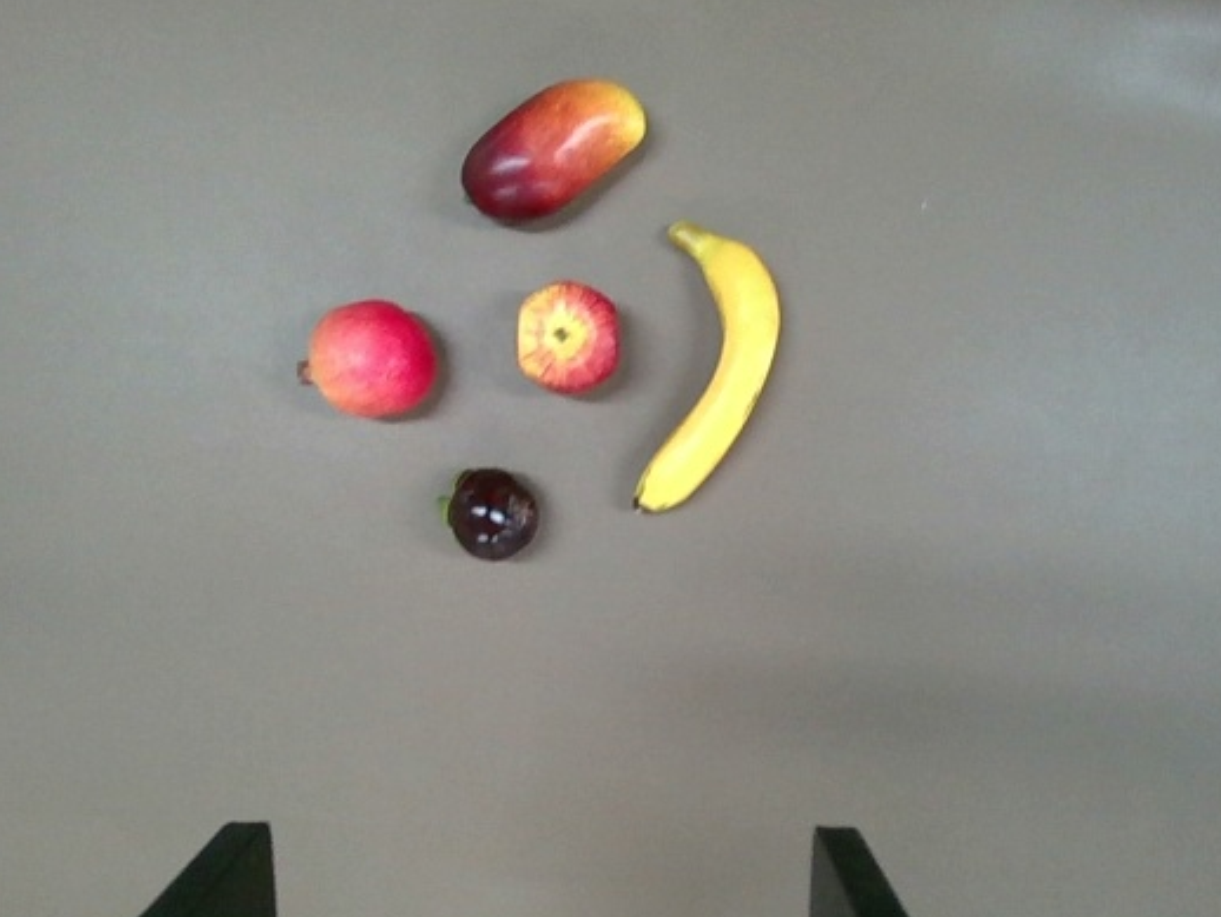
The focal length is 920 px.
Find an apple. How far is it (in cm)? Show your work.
Location: (566, 333)
Opposite edges: (569, 284), (569, 392)
Size in pixels = 392 − 284 = 108 px
Actual size ≈ 6.6 cm
Distance = focal length × actual size / size in pixels = 920 × 6.6 / 108 = 56.2 cm
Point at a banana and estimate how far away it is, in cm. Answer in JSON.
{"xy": [727, 371], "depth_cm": 58.7}
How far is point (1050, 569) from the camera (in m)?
0.626
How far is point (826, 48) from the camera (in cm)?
59.8
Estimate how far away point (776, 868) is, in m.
0.656
